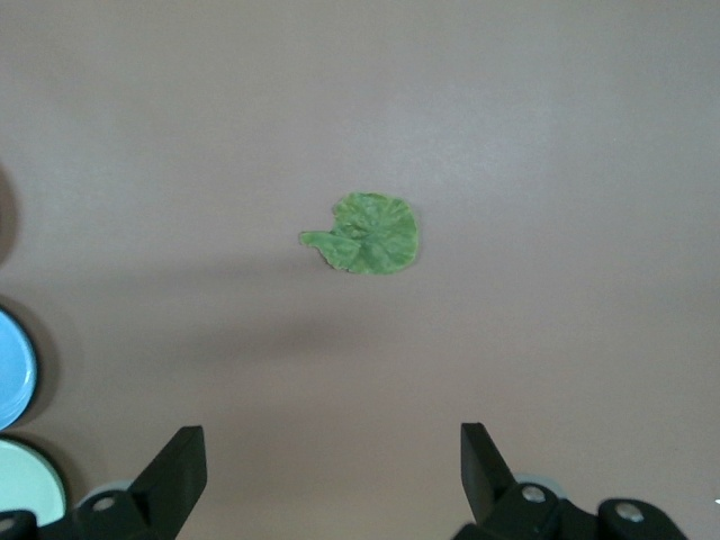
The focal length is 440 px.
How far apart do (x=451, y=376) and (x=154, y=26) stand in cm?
57.0

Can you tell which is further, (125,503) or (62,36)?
(62,36)

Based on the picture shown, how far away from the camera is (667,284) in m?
0.545

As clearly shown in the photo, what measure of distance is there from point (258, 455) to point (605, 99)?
0.639 m

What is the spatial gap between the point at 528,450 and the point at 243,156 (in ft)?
1.770

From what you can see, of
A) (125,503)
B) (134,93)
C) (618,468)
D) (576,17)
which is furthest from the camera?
(618,468)

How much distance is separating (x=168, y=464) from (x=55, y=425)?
2.088 feet

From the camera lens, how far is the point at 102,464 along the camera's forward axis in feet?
2.016

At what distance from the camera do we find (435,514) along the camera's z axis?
610mm

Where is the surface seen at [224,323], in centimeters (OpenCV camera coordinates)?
(-18.3, 6.8, 57.5)

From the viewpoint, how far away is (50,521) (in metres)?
0.608

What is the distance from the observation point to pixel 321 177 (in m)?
0.539

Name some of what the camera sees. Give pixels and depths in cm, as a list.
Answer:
- dark green lettuce (369,233): 54.7 cm

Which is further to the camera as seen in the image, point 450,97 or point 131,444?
point 131,444

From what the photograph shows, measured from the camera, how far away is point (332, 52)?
514 millimetres

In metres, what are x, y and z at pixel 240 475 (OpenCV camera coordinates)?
(-0.173, 0.287, 0.610)

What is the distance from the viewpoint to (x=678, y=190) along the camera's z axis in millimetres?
526

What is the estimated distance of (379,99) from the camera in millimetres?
521
